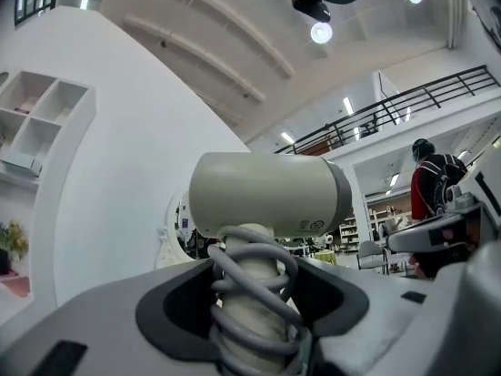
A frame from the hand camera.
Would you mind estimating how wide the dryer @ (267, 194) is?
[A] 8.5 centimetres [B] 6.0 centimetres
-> [B] 6.0 centimetres
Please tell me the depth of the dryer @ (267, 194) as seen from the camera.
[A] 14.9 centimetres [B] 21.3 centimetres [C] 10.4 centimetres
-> [C] 10.4 centimetres
